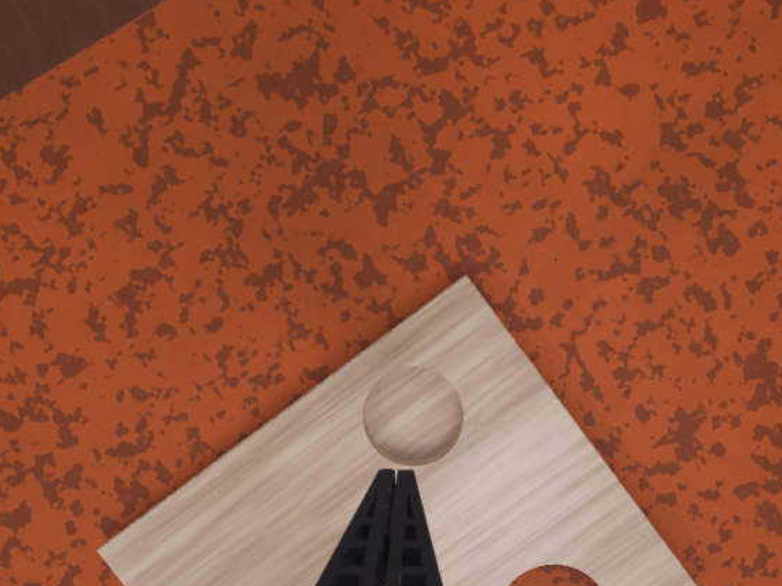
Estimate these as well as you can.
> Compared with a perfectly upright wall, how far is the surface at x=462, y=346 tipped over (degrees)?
approx. 90 degrees
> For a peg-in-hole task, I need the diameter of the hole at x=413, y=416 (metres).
approx. 0.035 m
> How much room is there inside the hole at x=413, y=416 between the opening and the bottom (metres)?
approx. 0.007 m
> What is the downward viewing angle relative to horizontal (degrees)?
approx. 86 degrees
